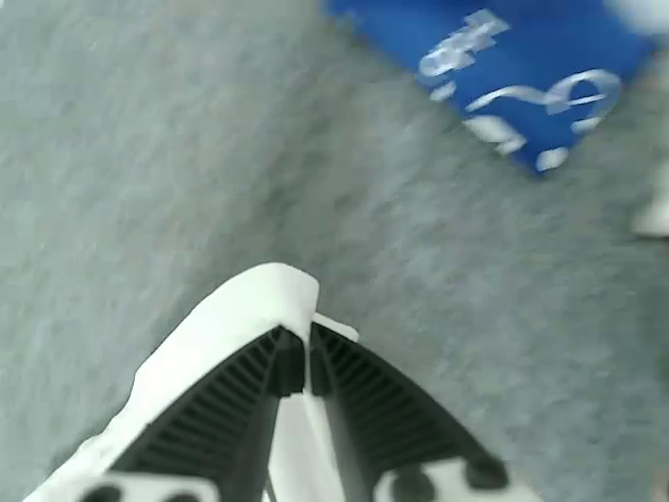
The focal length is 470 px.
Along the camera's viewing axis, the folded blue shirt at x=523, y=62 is 25.0 cm out.
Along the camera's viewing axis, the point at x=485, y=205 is 25.9 cm out.
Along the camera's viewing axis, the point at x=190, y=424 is 9.2 cm out.
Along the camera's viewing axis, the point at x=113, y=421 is 28.1 cm out.
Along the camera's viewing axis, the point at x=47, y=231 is 30.9 cm out.
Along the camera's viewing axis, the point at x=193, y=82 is 30.4 cm out.
